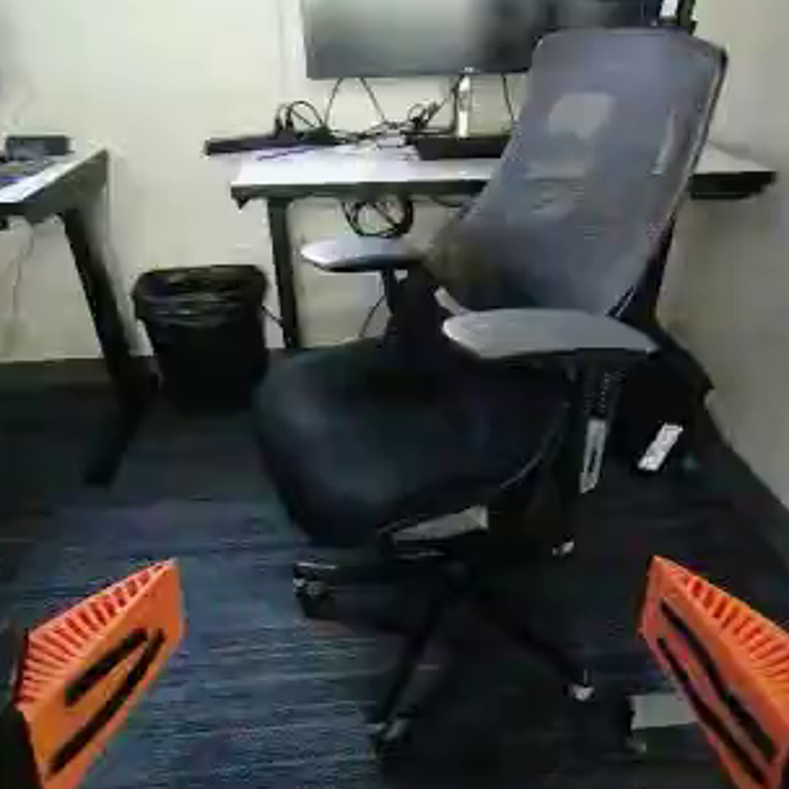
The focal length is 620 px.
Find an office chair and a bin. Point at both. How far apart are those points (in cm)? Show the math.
Office chair: at (419, 437), depth ≈ 91.2 cm
Bin: at (206, 336), depth ≈ 185.2 cm
Gap in the image plane ≈ 67.8 cm
Depth gap = 185.2 - 91.2 = 94.0 cm
Total distance = √(gap in the image plane² + depth gap²) = √(67.8² + 94.0²) = 115.9 cm
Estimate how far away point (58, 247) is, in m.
1.919
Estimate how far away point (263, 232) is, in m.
1.914
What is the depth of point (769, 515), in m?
1.496
